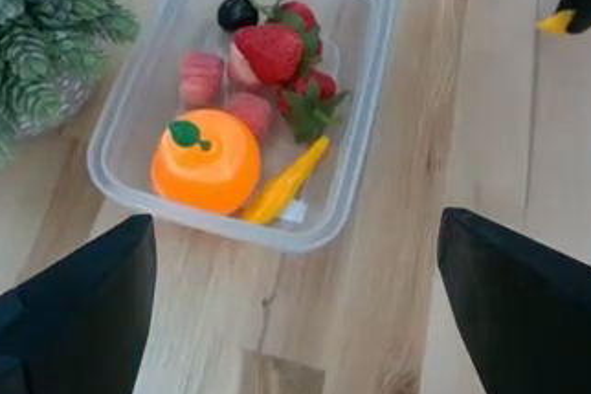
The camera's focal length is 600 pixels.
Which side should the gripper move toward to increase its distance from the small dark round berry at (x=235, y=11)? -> right
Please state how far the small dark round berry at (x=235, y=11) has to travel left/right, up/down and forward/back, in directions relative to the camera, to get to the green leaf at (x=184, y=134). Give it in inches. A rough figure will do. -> left: 1; down: 3; back: 3
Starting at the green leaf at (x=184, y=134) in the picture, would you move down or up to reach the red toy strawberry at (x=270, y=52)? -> up
